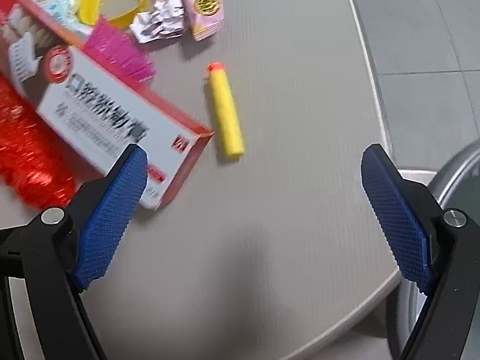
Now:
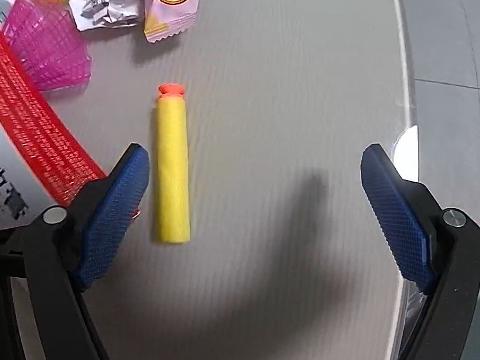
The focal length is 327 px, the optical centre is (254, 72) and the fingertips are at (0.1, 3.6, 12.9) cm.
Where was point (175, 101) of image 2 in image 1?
[221, 72]
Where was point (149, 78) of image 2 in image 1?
[196, 66]
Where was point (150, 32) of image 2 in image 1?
[198, 33]
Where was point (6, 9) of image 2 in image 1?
[83, 34]
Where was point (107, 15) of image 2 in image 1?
[162, 30]
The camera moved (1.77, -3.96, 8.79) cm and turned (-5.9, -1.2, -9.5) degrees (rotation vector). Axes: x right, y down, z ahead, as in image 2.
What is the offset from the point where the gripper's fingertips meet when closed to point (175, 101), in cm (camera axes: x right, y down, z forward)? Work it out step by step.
Match in image 1: (221, 72)
Lens distortion: small
Corrected for the turn = (221, 72) rotated by (5.9, 1.2, 9.5) degrees = (231, 33)
Disparity in y = 33 - 101 = -68 px
Pixels from centre = 33 - 72 = -39 px
Depth = (focal length × move down - pixels from centre × move ahead) / disparity = (327 × (-3.96) - (-39) × 8.79) / (-68) = (-1294.92 - (-342.81)) / (-68) = -952.11 / (-68) = 14.0 cm
Right of the camera = (x - centre x) × depth / focal length = (175 - 254) × 14.0 / 327 = -3.4 cm
Down from the camera = (y - centre y) × depth / focal length = (101 - 72) × 14.0 / 327 = 1.2 cm
From the fingertips = (right, down, depth) - fingertips = (-3.4, 1.2, 14.0) - (0.1, 3.6, 12.9) = (-3.5, -2.4, 1.1) cm
Between the fingers? no
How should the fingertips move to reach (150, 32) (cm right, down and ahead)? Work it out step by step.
Match in image 1: (198, 33)
Lens distortion: small
Corrected for the turn = (198, 33) rotated by (5.9, 1.2, 9.5) degrees = (214, -10)
Disparity in x = 214 - 150 = 64 px
Pixels from centre = 214 - 254 = -40 px
Depth = (focal length × move right - pixels from centre × move ahead) / disparity = (327 × 1.77 - (-40) × 8.79) / 64 = (578.79 - (-351.6)) / 64 = 930.39 / 64 = 14.5 cm
Right of the camera ≈ -4.8 cm
Down from the camera ≈ -1.8 cm
From the fingertips = (right, down, depth) - fingertips = (-4.8, -1.8, 14.5) - (0.1, 3.6, 12.9) = (-4.9, -5.4, 1.6) cm
Between the fingers? no
